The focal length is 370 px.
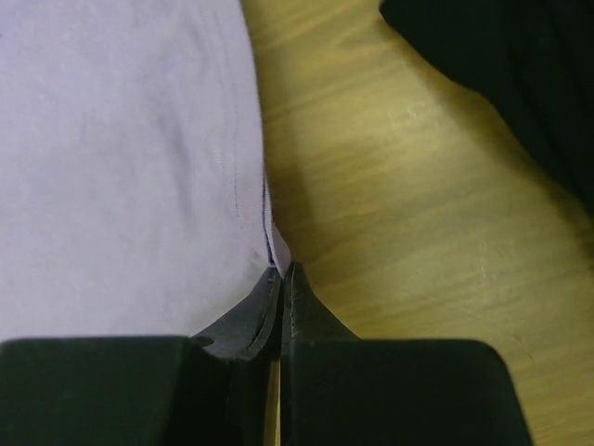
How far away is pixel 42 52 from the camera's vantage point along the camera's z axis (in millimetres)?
170

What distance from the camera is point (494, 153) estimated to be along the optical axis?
15.2 cm

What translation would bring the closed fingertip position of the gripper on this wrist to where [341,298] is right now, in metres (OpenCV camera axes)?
(0.025, 0.014, 0.020)

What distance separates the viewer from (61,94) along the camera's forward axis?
17.0 centimetres

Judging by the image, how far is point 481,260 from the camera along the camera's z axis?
15.8 centimetres

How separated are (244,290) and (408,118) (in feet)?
0.348

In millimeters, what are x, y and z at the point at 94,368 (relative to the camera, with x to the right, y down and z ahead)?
(-18, 13, 32)

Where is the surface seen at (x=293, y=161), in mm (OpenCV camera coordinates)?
(-2, -29, 163)

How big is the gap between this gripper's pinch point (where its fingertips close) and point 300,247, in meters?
0.022

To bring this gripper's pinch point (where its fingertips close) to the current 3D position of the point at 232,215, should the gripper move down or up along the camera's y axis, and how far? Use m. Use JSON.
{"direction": "up", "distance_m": 0.024}

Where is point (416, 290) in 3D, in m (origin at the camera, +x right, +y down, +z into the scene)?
(0.053, 0.029, 0.164)

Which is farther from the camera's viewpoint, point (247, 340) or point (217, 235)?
point (217, 235)

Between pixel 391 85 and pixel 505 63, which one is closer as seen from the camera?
pixel 505 63

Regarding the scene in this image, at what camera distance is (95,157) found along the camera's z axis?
17.2 centimetres

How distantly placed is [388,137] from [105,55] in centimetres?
13.2

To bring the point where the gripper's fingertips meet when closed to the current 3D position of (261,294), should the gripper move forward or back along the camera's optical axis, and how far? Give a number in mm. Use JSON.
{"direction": "back", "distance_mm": 42}

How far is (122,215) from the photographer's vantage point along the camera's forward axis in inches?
6.86

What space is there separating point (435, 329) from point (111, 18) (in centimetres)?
20.2

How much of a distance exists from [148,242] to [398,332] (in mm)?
125

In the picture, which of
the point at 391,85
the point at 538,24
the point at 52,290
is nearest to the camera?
the point at 538,24

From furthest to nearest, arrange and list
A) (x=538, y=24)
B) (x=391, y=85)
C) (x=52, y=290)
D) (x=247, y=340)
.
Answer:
(x=52, y=290)
(x=391, y=85)
(x=538, y=24)
(x=247, y=340)

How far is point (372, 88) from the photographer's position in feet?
0.506

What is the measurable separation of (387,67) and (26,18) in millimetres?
167

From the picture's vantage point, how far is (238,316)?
9.1 cm

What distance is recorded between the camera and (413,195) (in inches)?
6.24

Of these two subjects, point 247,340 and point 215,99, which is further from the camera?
point 215,99
